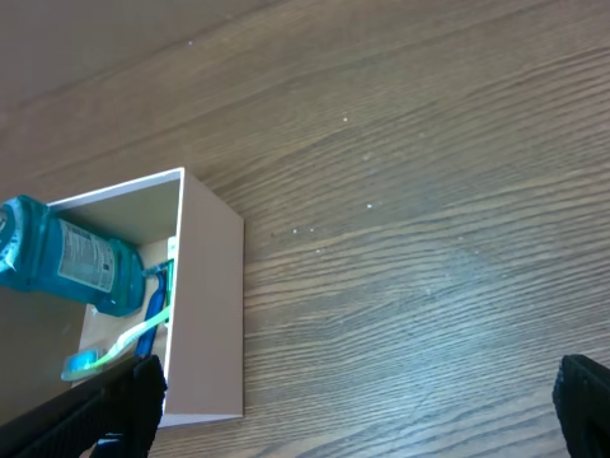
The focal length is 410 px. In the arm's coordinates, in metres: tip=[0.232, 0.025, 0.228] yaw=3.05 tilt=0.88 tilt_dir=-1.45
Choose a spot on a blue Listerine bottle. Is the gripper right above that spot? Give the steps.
Blue Listerine bottle: pixel (47, 256)
Where the gripper would land: (433, 402)
Offset right in the picture ≈ -0.286 m
Offset up in the picture ≈ 0.104 m
Picture right, in the arm's axes = (cos(yaw), sin(yaw)) = (cos(3.05), sin(3.05)) = (-0.996, 0.091)
Picture up, in the arm's axes = (-sin(yaw), cos(yaw)) = (-0.091, -0.996)
Move = offset right * picture right + offset up * picture up = -0.286 * (-0.996, 0.091) + 0.104 * (-0.091, -0.996) = (0.275, -0.130) m
New position = tip + move = (0.232, 0.025) + (0.275, -0.130) = (0.507, -0.105) m
Length of the move = sqrt(0.275^2 + (-0.130)^2) = 0.304 m
Lined up (within 0.02 m)? 0.304 >= 0.02, so no
